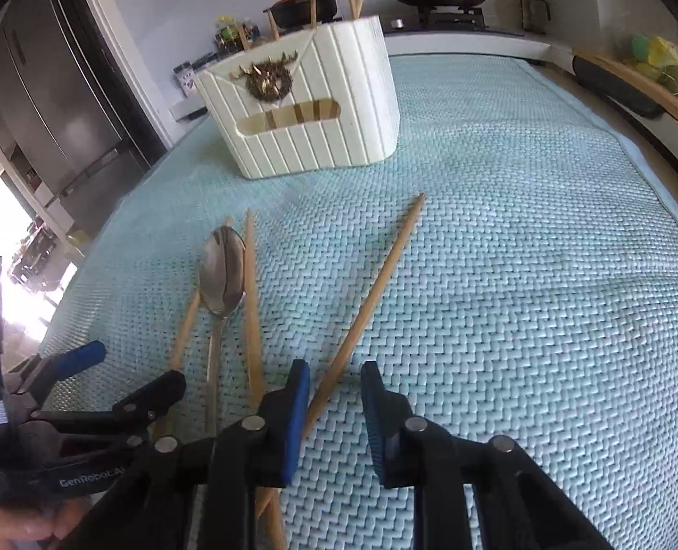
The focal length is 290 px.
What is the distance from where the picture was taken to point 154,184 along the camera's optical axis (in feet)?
1.218

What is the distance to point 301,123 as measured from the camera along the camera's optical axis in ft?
0.718

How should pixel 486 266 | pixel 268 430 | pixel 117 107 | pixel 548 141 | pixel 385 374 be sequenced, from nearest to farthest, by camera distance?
pixel 268 430 → pixel 385 374 → pixel 486 266 → pixel 548 141 → pixel 117 107

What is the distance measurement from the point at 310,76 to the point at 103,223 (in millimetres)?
1405

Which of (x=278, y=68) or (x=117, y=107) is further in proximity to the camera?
(x=117, y=107)

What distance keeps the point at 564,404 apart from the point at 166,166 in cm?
56.8

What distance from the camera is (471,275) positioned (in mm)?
143

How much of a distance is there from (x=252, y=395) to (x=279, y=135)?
0.690 feet

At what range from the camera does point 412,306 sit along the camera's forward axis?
14.1cm

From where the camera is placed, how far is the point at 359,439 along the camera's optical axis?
0.107 meters

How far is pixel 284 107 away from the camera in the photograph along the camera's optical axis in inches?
8.16

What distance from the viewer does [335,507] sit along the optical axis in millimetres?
89

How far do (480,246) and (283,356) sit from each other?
0.412 ft

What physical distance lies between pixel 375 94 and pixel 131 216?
353 mm

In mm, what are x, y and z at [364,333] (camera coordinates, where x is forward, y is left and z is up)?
(138, -12, -28)

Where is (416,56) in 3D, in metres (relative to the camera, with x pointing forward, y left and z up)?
(0.478, -0.168, 0.475)

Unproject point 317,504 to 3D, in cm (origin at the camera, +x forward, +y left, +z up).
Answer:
(9.1, 0.8, -9.4)

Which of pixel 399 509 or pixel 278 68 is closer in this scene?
pixel 399 509

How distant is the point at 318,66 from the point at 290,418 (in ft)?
0.718

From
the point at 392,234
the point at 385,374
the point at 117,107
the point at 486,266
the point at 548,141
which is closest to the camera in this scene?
the point at 385,374

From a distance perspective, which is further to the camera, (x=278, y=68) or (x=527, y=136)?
(x=527, y=136)

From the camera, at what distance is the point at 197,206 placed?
0.272m

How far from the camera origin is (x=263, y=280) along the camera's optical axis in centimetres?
17.2
